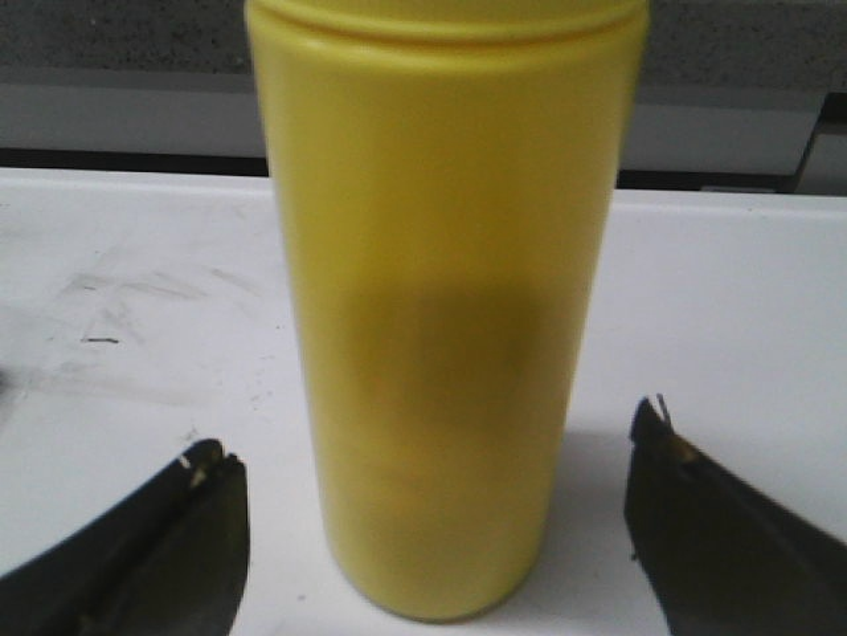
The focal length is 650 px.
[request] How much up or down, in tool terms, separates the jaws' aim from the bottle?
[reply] Up by 6.1 centimeters.
